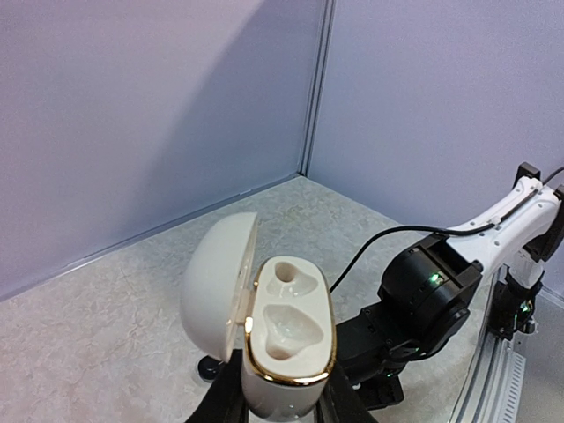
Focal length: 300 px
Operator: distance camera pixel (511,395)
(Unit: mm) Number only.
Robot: 360
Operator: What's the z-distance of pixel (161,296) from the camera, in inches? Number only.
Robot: 20.2
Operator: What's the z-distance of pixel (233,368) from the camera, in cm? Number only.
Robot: 7.7
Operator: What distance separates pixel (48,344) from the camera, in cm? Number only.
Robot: 36.6
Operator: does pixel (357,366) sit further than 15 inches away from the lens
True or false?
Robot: false
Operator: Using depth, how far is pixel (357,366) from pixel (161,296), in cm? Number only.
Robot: 40.3
